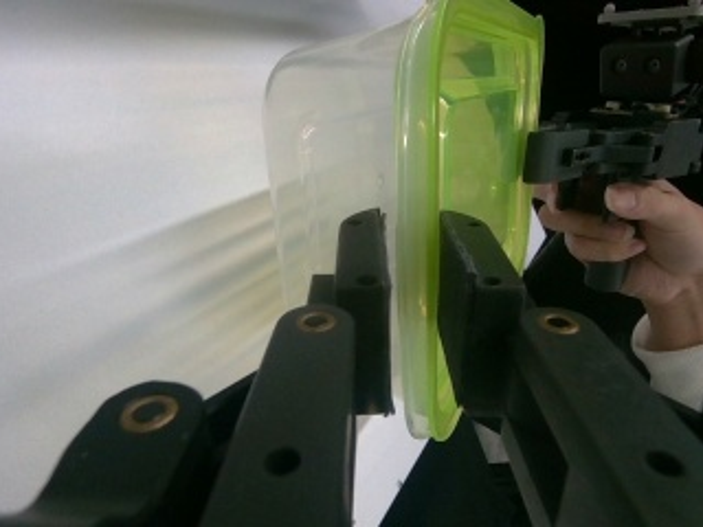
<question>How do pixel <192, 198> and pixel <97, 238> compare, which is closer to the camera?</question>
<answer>That would be pixel <97, 238>.</answer>
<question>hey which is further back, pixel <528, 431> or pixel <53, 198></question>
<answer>Pixel <53, 198>, by depth.</answer>
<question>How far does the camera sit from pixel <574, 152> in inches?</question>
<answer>Around 9.0 inches.</answer>
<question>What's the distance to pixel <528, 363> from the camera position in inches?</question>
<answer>Roughly 2.8 inches.</answer>
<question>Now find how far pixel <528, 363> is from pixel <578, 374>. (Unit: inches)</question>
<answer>They're about 0.4 inches apart.</answer>
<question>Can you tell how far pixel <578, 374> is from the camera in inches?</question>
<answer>I'd say 2.5 inches.</answer>
